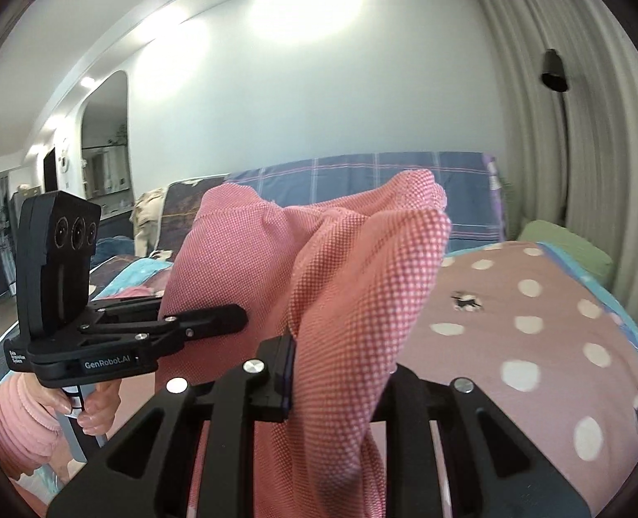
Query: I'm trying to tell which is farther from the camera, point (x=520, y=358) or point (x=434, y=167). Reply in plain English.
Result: It would be point (x=434, y=167).
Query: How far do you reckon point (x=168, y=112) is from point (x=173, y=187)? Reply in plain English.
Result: roughly 0.622m
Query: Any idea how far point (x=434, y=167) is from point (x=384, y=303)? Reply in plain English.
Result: Around 1.212m.
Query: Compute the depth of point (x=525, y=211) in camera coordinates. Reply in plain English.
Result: Looks like 1.040m.
